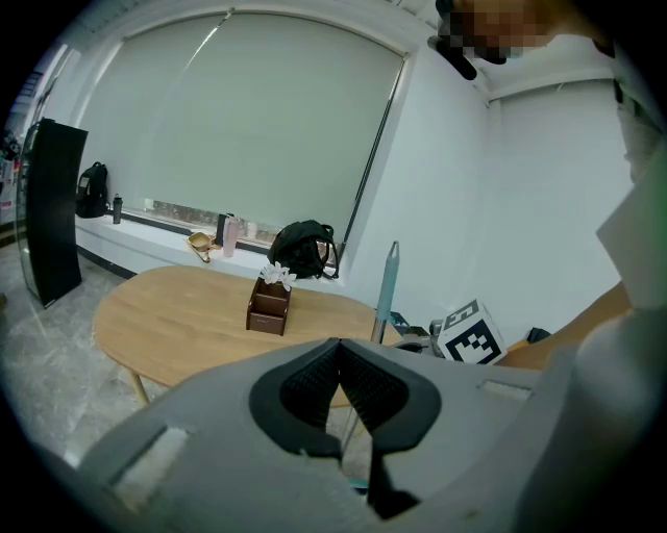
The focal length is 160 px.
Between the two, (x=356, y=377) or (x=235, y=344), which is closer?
(x=356, y=377)

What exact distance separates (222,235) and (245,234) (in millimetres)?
193

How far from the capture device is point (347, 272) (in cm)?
104.8

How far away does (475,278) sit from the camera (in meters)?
1.123

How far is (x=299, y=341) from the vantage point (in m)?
0.393

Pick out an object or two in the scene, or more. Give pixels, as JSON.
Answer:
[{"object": "broom pole", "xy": [387, 281]}]

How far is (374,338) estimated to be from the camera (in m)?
0.224

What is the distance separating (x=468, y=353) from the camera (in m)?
0.124

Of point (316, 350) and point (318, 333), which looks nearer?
point (316, 350)

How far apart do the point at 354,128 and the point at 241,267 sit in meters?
1.224

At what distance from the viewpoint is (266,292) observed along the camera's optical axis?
0.438 m

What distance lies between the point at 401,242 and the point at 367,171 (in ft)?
1.912

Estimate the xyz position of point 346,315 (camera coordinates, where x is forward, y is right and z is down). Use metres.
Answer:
(0.586, 0.040, 0.199)

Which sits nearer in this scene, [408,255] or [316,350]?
[316,350]

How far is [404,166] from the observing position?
88.0 centimetres

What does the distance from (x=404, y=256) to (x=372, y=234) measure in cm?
30.3

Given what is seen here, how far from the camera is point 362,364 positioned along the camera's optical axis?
0.261 ft

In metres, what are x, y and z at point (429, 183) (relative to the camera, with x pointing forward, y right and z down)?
(0.952, 0.665, -0.575)
